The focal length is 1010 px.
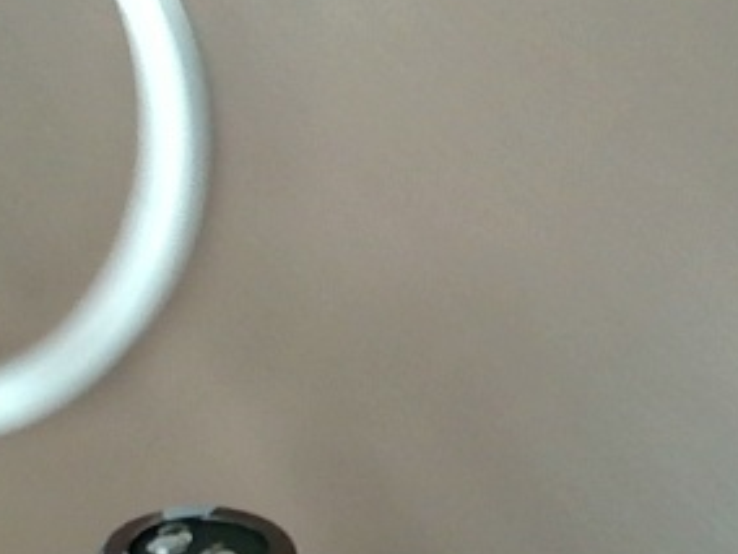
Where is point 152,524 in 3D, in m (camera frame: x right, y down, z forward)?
(-0.034, 0.038, 0.151)

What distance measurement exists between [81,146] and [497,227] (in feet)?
0.37

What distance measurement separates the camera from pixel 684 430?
281 mm

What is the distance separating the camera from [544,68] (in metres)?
0.27

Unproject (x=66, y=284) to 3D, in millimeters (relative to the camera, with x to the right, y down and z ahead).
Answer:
(-85, 2, 276)

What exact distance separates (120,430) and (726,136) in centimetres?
18.0

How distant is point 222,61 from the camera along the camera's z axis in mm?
266

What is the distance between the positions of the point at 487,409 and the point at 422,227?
5.3 centimetres

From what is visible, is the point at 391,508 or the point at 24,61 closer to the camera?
the point at 24,61

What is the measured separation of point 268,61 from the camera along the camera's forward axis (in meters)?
0.27

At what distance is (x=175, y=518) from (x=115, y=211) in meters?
0.14

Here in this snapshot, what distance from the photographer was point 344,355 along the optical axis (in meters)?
0.28

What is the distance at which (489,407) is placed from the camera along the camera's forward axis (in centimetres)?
28.0

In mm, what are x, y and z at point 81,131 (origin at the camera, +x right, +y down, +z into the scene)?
(-78, -39, 269)

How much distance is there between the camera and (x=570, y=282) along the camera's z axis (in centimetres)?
27.4

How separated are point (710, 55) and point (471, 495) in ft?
0.43

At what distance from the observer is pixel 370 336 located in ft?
0.91

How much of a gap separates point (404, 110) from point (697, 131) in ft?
0.24

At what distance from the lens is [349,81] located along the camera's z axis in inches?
10.48
